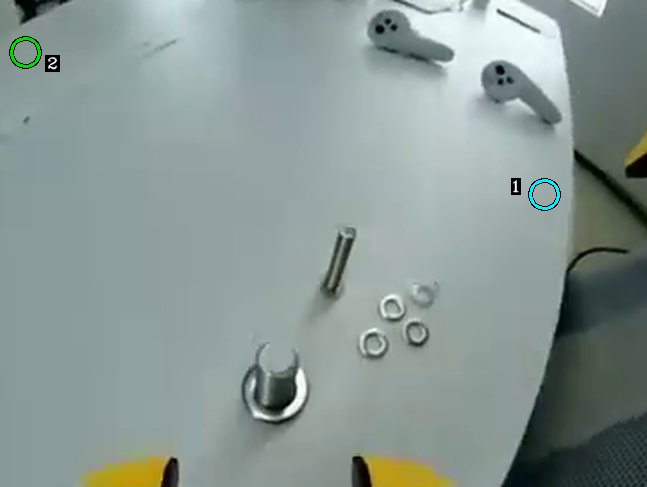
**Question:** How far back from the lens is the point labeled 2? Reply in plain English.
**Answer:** It's about 19.8 inches away.

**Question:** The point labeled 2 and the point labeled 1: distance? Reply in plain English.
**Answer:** roughly 34.8 inches

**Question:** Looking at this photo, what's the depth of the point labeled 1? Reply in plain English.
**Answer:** Approximately 14.8 inches.

